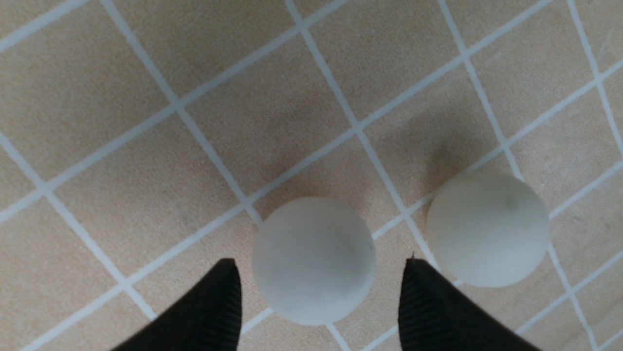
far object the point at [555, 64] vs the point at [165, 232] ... The point at [555, 64]
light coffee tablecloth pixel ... [97, 97]
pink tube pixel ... Not found
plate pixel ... Plate not found
